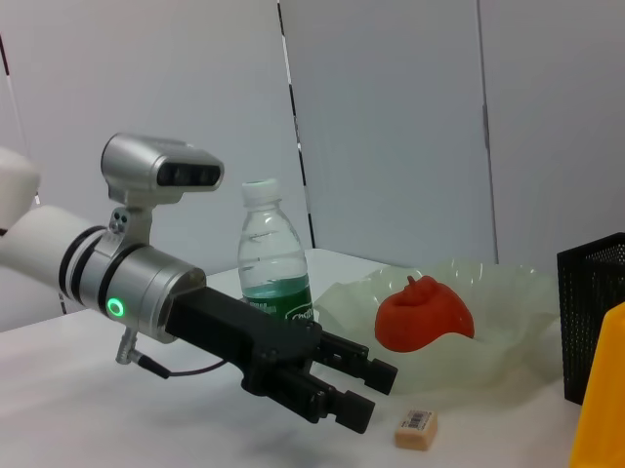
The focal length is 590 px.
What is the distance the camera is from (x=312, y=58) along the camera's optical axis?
2.922 ft

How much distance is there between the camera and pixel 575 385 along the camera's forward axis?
423mm

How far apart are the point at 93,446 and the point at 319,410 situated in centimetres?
22.4

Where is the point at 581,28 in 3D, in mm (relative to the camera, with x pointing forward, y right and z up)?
(521, 229, 181)

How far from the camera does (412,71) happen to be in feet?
2.349

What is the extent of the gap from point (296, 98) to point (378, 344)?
566 millimetres

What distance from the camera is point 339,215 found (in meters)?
0.935

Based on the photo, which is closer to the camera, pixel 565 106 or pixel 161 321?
pixel 161 321

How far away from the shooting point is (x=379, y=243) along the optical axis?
863 millimetres

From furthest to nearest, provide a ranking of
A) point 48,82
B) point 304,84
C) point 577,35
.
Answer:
point 304,84
point 48,82
point 577,35

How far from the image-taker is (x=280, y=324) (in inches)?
15.08

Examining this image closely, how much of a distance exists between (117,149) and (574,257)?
0.309 metres

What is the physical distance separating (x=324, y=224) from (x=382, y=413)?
554mm

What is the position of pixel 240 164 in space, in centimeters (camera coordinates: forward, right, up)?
(94.7, -12.5, 11.4)

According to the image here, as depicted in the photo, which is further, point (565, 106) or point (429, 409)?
point (565, 106)

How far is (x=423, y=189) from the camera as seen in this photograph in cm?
75.3

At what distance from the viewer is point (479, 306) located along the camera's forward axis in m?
0.578

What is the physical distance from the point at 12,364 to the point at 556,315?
57.1 centimetres

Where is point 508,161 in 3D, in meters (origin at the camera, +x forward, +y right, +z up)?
(0.626, 0.200, 0.078)

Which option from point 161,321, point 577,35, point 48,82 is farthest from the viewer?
point 48,82

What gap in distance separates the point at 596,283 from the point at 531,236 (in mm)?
245

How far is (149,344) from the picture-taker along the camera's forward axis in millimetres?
668

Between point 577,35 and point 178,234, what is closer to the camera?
point 577,35
